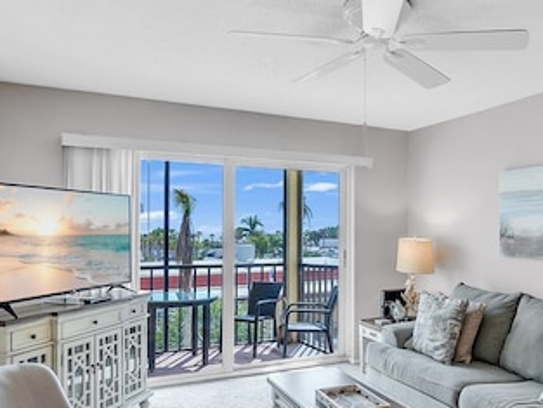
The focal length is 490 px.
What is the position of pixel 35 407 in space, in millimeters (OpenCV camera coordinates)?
(-1066, 947, 2371)

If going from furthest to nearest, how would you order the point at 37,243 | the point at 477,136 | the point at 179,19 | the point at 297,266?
the point at 297,266
the point at 477,136
the point at 37,243
the point at 179,19

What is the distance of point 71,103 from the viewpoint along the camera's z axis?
4258 mm

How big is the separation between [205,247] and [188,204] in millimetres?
432

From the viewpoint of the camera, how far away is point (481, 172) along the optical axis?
4.15 metres

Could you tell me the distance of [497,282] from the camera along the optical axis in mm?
3913

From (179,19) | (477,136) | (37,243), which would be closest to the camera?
(179,19)

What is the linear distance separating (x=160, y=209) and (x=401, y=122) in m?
2.47

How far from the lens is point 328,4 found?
2358 mm

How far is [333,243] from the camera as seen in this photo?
16.8 feet

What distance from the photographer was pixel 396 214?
5200 millimetres

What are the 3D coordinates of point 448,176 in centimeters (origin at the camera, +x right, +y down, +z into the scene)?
(175, -27, 459)

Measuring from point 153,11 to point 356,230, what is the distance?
10.1 ft

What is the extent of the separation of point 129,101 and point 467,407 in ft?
11.6

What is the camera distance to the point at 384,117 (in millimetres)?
4638

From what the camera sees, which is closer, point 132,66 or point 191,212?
point 132,66

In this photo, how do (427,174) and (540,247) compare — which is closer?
(540,247)

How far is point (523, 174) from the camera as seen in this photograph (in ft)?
11.9

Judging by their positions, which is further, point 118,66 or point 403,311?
point 403,311

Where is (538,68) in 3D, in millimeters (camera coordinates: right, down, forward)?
(1764, -891, 3040)

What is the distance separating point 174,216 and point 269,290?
1158mm

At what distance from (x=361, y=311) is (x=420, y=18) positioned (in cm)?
332

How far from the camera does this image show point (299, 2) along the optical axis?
7.77 ft
